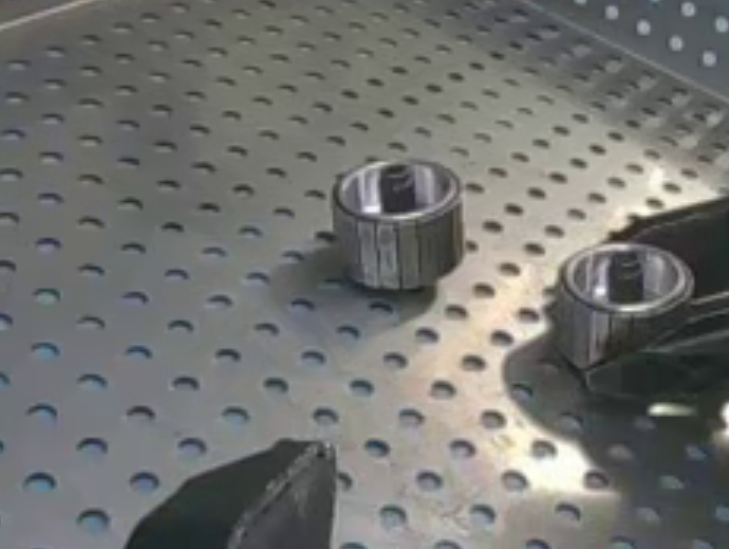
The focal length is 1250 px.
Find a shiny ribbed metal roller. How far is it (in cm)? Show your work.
Position in the image: (400, 223)
Endpoints: (399, 160), (399, 290)
Size in pixels = 290 − 160 = 130 px
True size ≈ 3.4 cm
Distance from the camera = focal length × true size / size in pixels = 1250 × 3.4 / 130 = 32.7 cm
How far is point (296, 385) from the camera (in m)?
0.289
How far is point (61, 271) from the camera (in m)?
0.300
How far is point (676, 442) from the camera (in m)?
0.310
